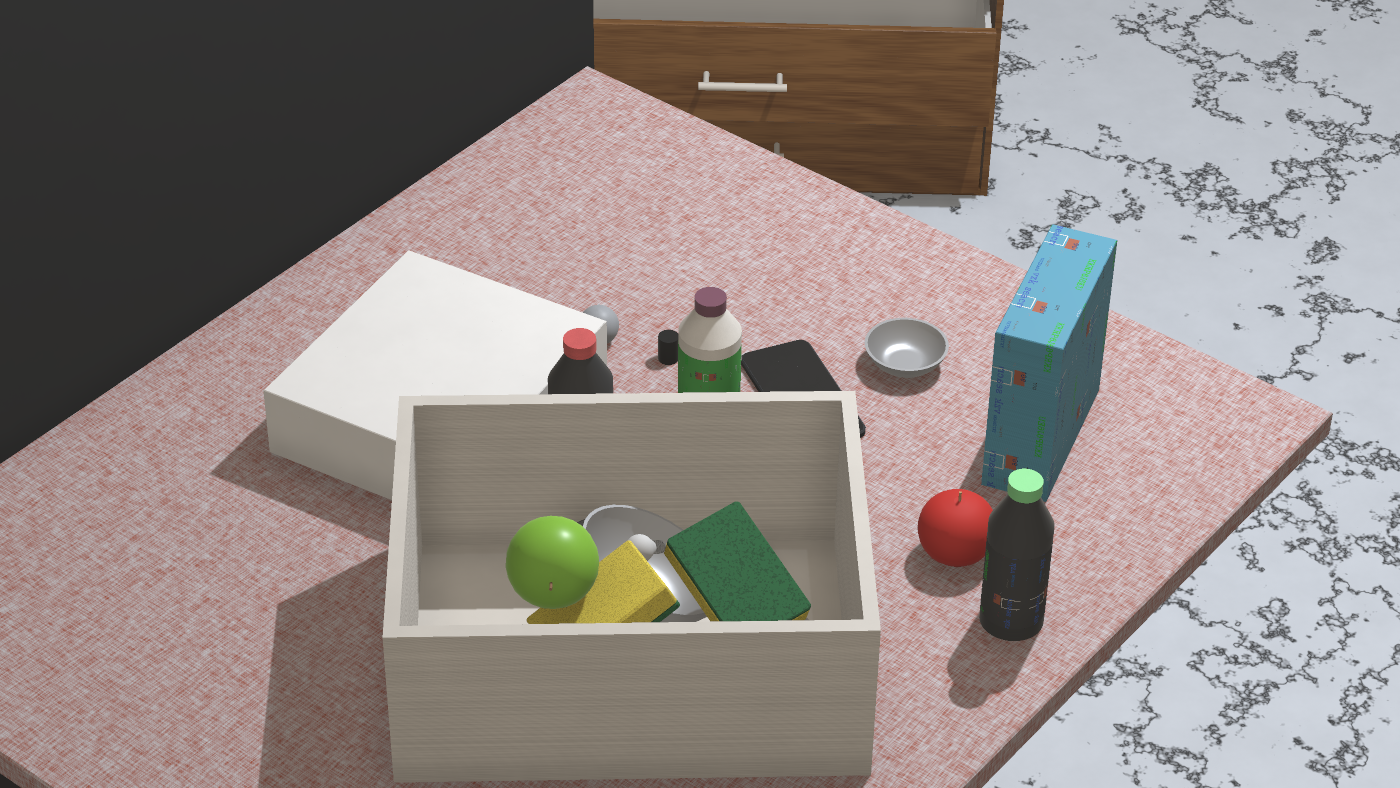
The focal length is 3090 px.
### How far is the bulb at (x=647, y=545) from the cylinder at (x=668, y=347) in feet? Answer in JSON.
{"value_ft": 1.3}

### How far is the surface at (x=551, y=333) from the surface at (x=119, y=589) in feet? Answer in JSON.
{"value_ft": 1.5}

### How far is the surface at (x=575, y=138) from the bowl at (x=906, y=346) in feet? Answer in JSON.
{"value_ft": 1.6}

